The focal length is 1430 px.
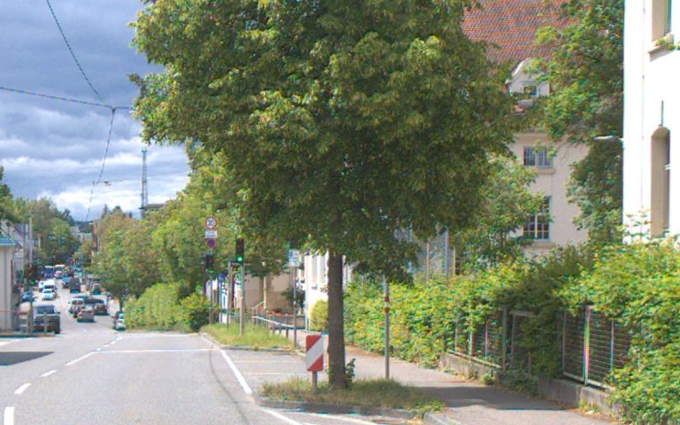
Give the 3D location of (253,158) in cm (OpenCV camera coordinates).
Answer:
(-125, -75, 2074)

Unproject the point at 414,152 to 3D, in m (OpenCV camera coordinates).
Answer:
(1.07, -0.82, 21.16)

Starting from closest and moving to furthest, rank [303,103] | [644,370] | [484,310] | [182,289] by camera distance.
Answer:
[644,370], [303,103], [484,310], [182,289]

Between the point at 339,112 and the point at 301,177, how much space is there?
104 cm

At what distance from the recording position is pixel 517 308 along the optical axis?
22506mm

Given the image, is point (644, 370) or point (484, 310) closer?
point (644, 370)

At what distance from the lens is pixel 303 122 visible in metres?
20.1

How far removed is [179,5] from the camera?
2070cm

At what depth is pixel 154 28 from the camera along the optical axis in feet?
67.3

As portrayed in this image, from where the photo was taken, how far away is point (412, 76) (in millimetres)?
20031

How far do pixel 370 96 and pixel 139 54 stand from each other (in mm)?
3489

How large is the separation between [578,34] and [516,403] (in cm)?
3022

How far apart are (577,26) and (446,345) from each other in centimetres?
2981

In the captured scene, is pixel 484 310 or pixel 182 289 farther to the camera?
pixel 182 289

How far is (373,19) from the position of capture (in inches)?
814

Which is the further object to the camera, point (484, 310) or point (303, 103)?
point (484, 310)

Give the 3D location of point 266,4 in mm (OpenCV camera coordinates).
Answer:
(-1040, -2778, 20321)

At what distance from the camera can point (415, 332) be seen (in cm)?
3262

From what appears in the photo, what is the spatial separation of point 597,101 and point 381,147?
28266mm

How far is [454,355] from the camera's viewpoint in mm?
27748

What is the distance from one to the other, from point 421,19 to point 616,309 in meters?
5.45

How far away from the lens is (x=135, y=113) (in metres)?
21.7

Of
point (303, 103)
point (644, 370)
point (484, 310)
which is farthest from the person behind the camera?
point (484, 310)
